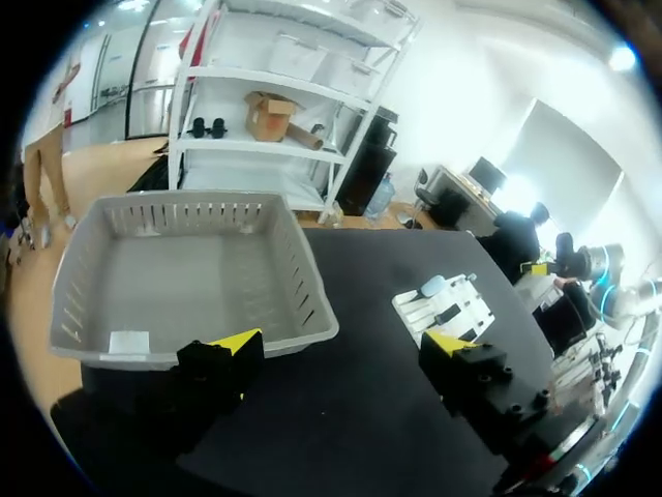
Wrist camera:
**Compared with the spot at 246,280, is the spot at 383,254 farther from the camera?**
yes

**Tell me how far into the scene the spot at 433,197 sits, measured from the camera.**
approximately 212.7cm

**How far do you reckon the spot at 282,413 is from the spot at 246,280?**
approximately 18.8cm

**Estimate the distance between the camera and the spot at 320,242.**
approximately 40.1cm

